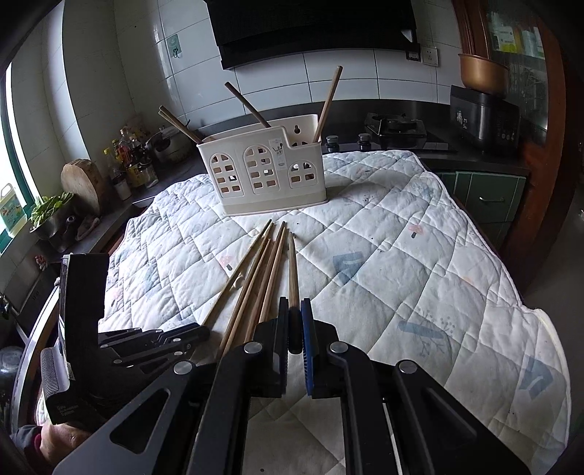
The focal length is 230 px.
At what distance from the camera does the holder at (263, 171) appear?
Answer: 33 cm
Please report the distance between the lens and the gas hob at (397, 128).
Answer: 67 cm
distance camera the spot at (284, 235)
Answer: 32 cm
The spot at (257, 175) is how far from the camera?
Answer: 34 cm
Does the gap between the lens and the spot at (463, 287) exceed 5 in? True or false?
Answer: True
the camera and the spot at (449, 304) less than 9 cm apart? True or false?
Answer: False
